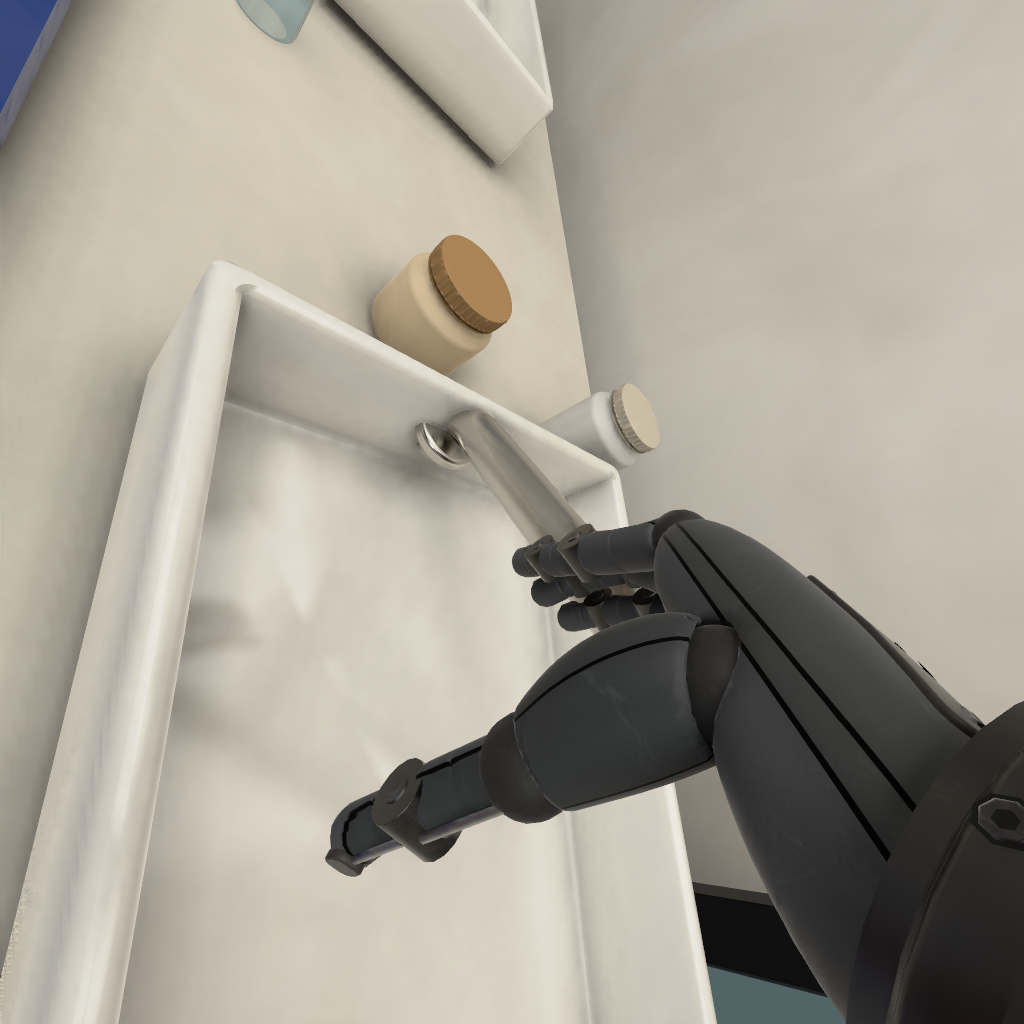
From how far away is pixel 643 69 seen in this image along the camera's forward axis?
3.042 feet

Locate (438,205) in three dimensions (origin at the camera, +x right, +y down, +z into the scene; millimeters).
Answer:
(-82, -343, 555)

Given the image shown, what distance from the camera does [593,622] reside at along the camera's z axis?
181 millimetres

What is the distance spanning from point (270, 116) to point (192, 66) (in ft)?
0.185

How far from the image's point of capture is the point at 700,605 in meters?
0.085

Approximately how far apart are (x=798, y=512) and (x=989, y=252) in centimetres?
31.5

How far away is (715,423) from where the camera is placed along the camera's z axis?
668 millimetres

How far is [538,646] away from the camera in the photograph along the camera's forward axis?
0.409 m

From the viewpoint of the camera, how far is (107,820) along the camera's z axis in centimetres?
13.2

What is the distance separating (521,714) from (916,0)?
38.77 inches

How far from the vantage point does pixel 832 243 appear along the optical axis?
2.019ft

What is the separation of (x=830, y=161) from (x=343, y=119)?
602 millimetres

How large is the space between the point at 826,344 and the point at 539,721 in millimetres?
674

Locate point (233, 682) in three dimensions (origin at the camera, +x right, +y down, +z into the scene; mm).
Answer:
(-134, 82, 239)

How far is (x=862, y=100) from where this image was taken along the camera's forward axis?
24.82 inches

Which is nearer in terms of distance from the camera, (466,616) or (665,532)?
(665,532)

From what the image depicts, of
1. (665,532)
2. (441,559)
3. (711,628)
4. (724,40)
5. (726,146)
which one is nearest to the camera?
(711,628)

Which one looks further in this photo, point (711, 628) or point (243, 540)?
point (243, 540)

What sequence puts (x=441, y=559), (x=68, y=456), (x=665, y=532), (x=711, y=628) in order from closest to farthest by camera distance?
(x=711, y=628) → (x=665, y=532) → (x=68, y=456) → (x=441, y=559)

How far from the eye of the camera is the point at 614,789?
0.257 ft

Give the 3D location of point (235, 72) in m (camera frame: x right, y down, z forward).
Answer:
(-0.221, -0.351, 0.396)

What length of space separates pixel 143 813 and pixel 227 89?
0.494 m

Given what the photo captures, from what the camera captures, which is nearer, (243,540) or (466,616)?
(243,540)
